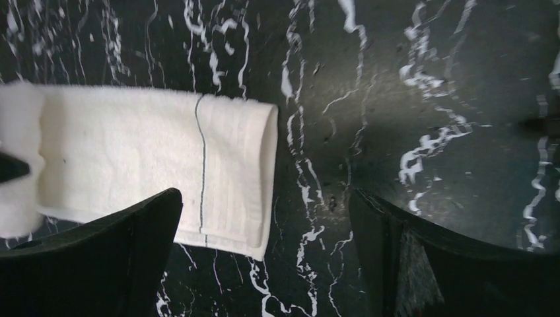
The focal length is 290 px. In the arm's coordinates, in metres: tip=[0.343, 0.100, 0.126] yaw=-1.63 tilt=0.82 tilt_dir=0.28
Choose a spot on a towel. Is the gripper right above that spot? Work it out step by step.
Towel: pixel (137, 141)
Spot straight below the gripper: (310, 166)
Error right in the picture ≈ -0.190 m
Error up in the picture ≈ 0.020 m
Picture right, in the arm's axes = (cos(yaw), sin(yaw)) = (cos(-1.63), sin(-1.63)) = (-0.059, -0.998)
Picture up, in the arm's axes = (-sin(yaw), cos(yaw)) = (0.998, -0.059)
Move = error right × picture right + error up × picture up = -0.190 × (-0.059, -0.998) + 0.020 × (0.998, -0.059) = (0.031, 0.188) m
Target = tip + move = (0.343, 0.100) + (0.031, 0.188) = (0.374, 0.288) m
Distance to move = √(0.031² + 0.188²) = 0.191 m
Lined up (within 0.02 m)? 0.191 ≥ 0.02, so no
